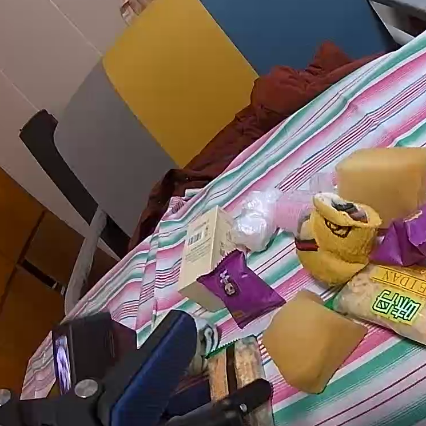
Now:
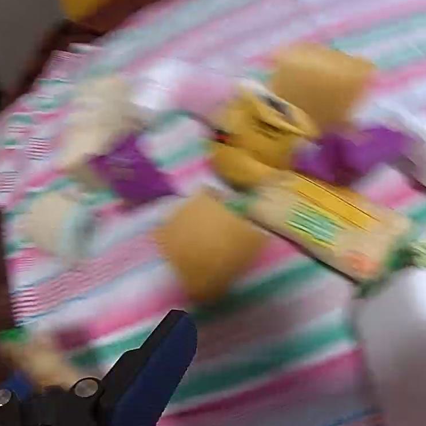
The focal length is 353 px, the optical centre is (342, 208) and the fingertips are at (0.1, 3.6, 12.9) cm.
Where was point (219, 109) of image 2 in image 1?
[303, 221]
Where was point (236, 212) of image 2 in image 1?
[328, 309]
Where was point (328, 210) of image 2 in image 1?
[406, 290]
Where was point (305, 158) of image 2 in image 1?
[379, 248]
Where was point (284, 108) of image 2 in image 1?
[349, 208]
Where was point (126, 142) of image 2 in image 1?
[234, 263]
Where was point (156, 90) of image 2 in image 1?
[257, 217]
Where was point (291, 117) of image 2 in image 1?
[356, 214]
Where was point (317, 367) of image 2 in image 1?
out of view
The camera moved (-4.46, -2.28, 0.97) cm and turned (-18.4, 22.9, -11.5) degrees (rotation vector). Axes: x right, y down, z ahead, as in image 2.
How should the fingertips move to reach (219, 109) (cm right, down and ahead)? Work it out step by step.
Match in image 1: (303, 221)
Lens distortion: too large to triangulate
Depth by eye ~ 21.7 cm
Right of the camera ~ -8.1 cm
Down from the camera ~ -6.6 cm
From the fingertips = (right, down, depth) - fingertips = (-8.1, -6.6, 21.7) - (0.1, 3.6, 12.9) = (-8.2, -10.2, 8.8) cm
Between the fingers? no
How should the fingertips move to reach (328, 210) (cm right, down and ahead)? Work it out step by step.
Match in image 1: (406, 290)
Lens distortion: small
Without the rotation = (406, 290) rotated by (18.4, -22.9, 11.5) degrees = (257, 171)
Parallax in x = 257 - 328 = -71 px
Pixels from centre = 257 - 342 = -85 px
Depth = (focal length * move right - pixels from centre * move ahead) / parallax = (353 * (-4.46) - (-85) * 0.97) / (-71) = (-1574.38 - (-82.45)) / (-71) = -1491.93 / (-71) = 21.0 cm
Right of the camera = (x - centre x) * depth / focal length = (328 - 342) * 21.0 / 353 = -0.8 cm
Down from the camera = (y - centre y) * depth / focal length = (210 - 208) * 21.0 / 353 = 0.1 cm
From the fingertips = (right, down, depth) - fingertips = (-0.8, 0.1, 21.0) - (0.1, 3.6, 12.9) = (-0.9, -3.5, 8.1) cm
Between the fingers? no
